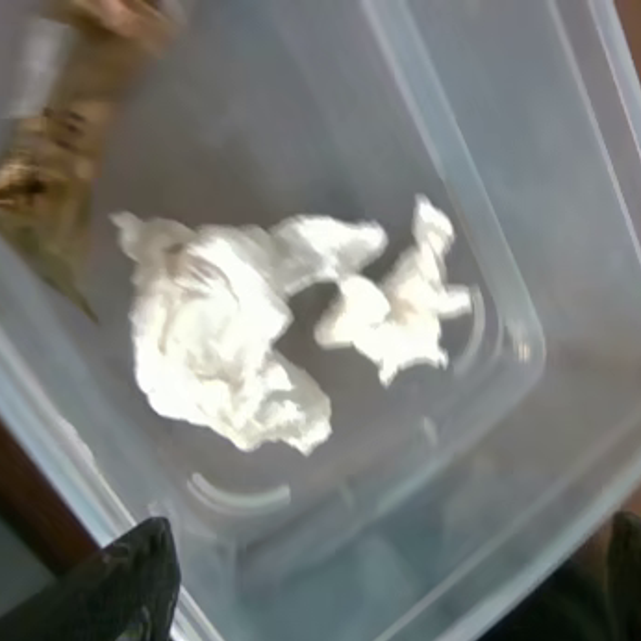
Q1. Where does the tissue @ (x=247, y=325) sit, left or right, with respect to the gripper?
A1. left

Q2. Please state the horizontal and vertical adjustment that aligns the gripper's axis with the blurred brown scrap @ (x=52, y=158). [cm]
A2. 10 centimeters left, then 4 centimeters up

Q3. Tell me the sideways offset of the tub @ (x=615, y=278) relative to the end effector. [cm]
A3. 8 centimeters right

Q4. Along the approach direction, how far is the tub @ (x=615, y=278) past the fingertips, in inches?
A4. ~6 inches

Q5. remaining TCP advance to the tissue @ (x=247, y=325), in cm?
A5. ~10 centimeters

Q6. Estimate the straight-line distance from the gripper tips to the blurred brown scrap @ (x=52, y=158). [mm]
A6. ~160 millimeters

